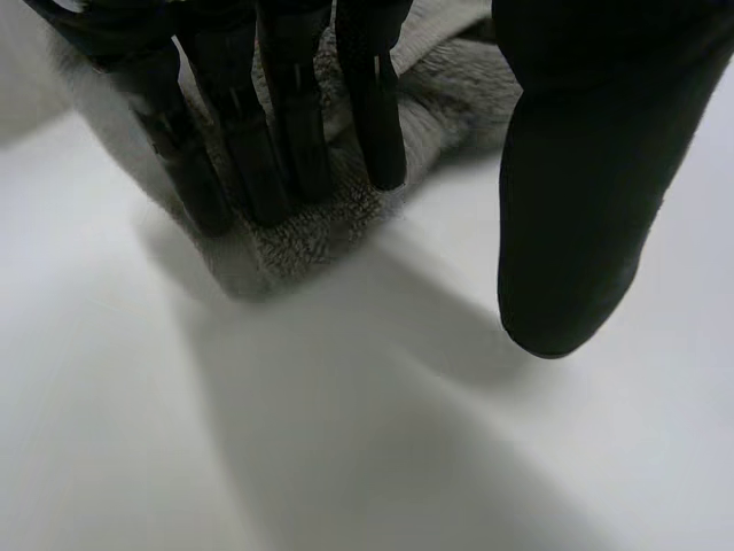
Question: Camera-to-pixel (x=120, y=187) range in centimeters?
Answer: 42.5 centimetres

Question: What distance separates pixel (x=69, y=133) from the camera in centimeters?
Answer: 49.2 centimetres

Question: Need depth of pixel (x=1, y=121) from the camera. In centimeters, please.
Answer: 49.6 centimetres

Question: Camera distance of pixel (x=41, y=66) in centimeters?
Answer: 49.3 centimetres

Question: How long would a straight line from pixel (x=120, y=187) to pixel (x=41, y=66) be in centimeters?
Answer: 20.7 centimetres

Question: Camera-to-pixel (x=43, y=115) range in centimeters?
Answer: 51.3 centimetres

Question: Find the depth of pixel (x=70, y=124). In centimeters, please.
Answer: 50.6 centimetres

